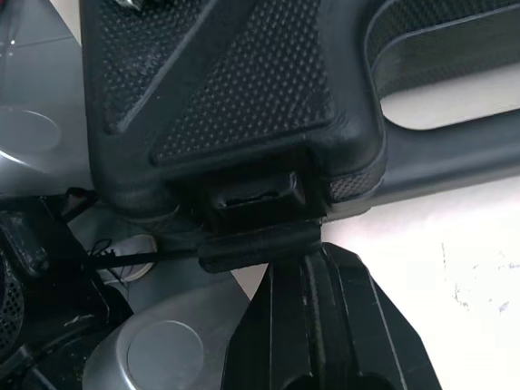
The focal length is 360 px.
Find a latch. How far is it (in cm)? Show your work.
Pixel: (258, 192)
Edges: (212, 212), (304, 193)
Apparent size = sqrt((304 - 212)**2 + (212 - 193)**2) = 94 px
True size ~ 1.7 cm
Depth = focal length * true size / apparent size = 360 * 1.7 / 94 = 6.5 cm
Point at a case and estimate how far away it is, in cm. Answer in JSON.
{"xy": [246, 90], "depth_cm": 6.0}
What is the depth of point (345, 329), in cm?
6.2
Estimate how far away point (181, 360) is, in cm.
25.2
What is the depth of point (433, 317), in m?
0.11
